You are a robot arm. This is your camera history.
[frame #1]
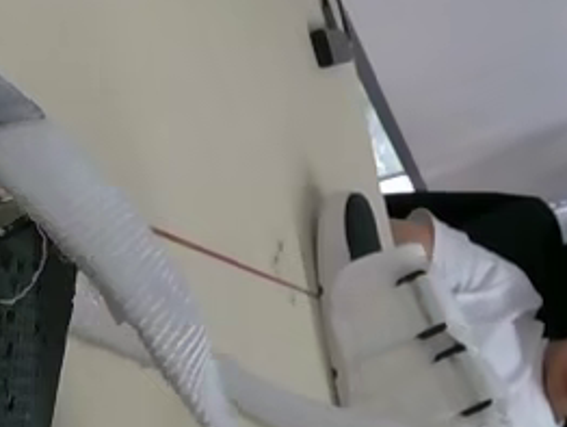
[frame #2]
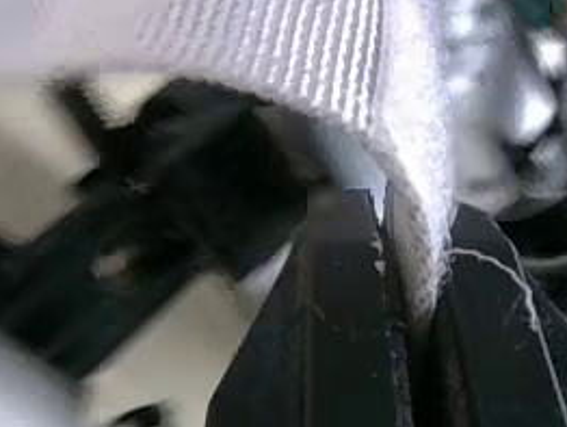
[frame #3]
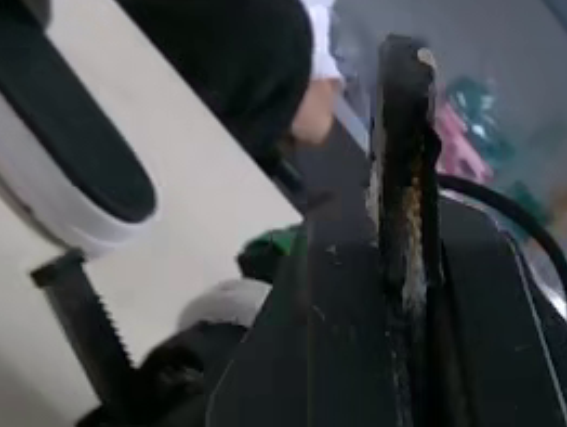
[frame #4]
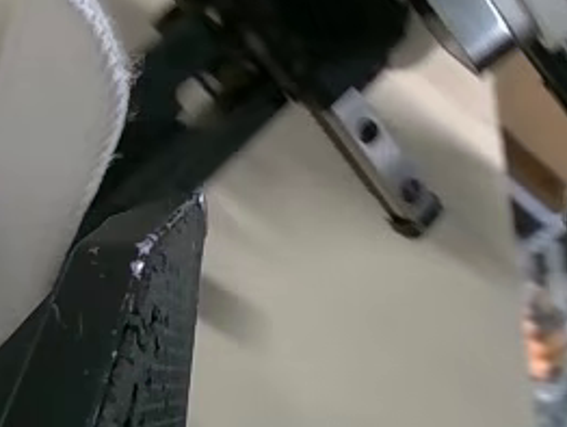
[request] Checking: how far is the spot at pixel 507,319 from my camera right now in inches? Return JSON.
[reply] {"answer_in": 12.7}
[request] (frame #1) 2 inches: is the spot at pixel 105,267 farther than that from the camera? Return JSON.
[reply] {"answer": true}
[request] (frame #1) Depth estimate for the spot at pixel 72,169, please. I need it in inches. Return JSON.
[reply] {"answer_in": 3.4}
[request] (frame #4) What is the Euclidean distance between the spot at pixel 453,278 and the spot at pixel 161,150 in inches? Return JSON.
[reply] {"answer_in": 6.1}
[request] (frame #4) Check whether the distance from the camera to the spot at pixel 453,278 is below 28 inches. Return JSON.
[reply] {"answer": true}
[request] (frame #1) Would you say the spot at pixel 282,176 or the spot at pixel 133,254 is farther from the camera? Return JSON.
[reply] {"answer": "spot at pixel 282,176"}
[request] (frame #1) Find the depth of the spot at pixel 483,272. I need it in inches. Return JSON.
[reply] {"answer_in": 50.5}
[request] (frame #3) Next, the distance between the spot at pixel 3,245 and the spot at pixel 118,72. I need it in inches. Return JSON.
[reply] {"answer_in": 9.7}
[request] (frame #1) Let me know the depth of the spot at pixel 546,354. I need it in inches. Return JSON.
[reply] {"answer_in": 50.8}
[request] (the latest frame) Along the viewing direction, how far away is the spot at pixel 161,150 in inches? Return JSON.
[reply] {"answer_in": 7.6}
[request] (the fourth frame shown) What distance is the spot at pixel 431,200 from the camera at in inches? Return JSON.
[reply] {"answer_in": 8.3}
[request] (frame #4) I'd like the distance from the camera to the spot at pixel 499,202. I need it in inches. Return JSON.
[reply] {"answer_in": 15.0}
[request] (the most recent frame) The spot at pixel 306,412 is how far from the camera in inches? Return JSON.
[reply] {"answer_in": 8.7}
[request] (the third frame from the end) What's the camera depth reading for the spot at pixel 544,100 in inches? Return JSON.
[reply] {"answer_in": 10.0}
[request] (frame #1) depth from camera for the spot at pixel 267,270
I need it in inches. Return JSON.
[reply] {"answer_in": 13.3}
